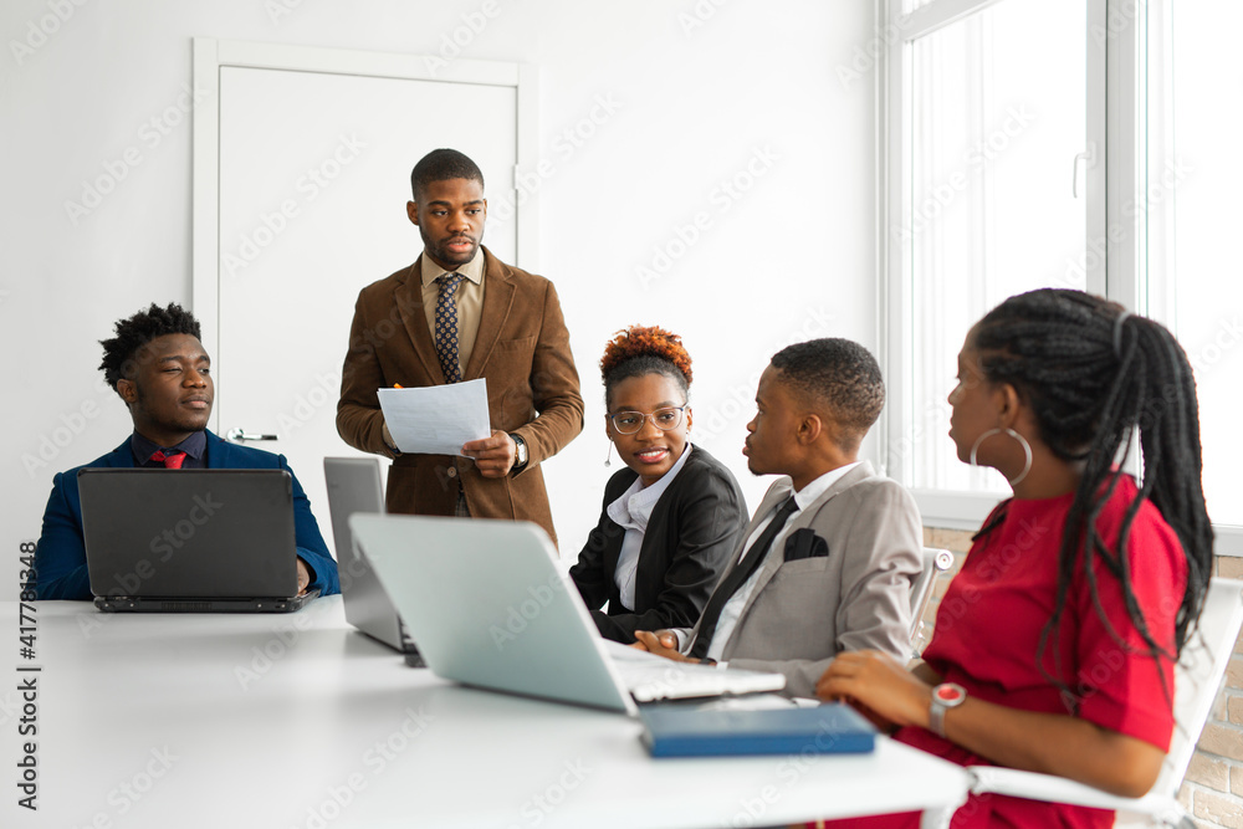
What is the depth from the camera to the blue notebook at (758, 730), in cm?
88.7
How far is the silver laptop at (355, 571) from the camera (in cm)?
150.7
